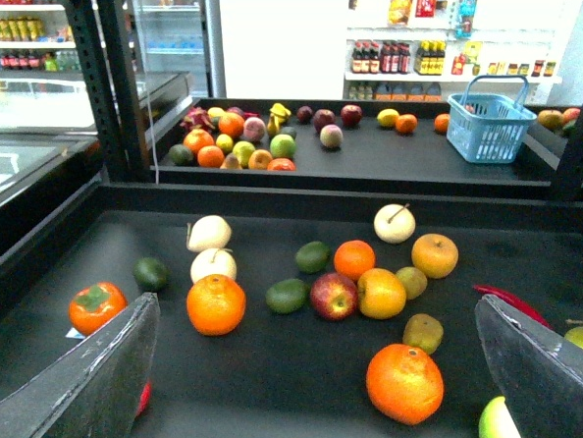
Which is further into the scene, the orange at (405,382) or the point at (369,104)? (Use "absent" if it's out of view.) the point at (369,104)
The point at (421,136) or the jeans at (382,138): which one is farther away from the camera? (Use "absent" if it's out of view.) absent
Quick one: depth of the lemon at (225,141) (cm)? Roughly is fine. (Use "absent" if it's out of view.) 130cm
